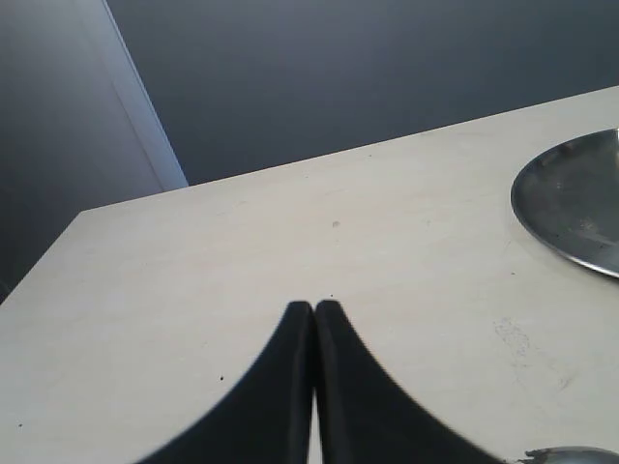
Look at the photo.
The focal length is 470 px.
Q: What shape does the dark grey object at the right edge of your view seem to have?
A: Round, with a curved rim
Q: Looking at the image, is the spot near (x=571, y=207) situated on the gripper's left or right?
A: Right
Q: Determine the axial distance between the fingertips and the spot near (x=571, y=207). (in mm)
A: About 319 millimetres
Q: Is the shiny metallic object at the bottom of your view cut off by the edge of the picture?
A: Yes, it is
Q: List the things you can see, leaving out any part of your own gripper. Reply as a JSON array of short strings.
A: ["pale tabletop", "dark grey round object", "shiny metallic object", "grey-blue background surface"]
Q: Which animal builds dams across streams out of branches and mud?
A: The beaver
